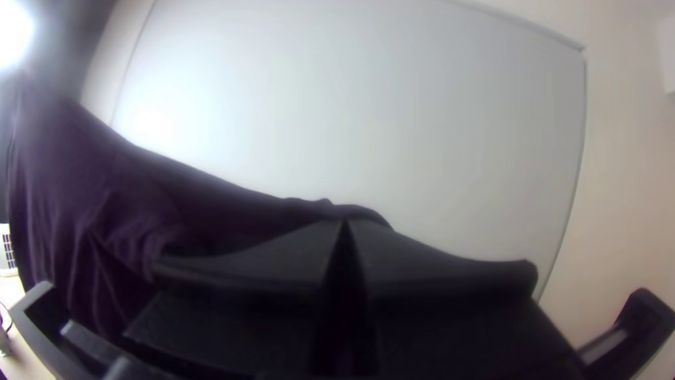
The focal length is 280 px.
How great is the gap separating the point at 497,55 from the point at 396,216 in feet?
1.802

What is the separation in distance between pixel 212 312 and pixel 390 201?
0.693 m

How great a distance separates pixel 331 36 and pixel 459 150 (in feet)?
1.576

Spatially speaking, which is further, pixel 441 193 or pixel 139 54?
pixel 139 54

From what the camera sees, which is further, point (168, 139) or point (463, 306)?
point (168, 139)

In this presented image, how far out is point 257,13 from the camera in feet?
2.350

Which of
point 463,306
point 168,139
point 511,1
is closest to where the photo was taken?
point 463,306

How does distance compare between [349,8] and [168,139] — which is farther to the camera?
[168,139]

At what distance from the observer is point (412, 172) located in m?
0.697

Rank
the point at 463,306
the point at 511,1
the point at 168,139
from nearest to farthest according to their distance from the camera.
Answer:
the point at 463,306 → the point at 511,1 → the point at 168,139

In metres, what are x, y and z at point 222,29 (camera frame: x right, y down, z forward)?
(-0.396, -0.517, 0.742)

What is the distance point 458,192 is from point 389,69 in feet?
1.254

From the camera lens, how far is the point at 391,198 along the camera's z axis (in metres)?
0.713

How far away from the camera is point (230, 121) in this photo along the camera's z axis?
761 millimetres

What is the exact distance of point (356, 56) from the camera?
685 millimetres

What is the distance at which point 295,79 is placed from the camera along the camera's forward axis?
717 mm

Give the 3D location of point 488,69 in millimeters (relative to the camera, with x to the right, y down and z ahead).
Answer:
(428, -327, 631)

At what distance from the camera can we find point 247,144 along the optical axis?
2.485 ft

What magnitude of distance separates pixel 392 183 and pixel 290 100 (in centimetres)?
35.8

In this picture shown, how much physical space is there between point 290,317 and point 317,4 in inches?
33.98

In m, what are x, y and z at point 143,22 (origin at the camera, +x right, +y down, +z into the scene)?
(-0.882, -0.690, 0.811)

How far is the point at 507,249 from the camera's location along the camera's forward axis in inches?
26.66

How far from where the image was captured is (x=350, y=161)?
71.7 cm
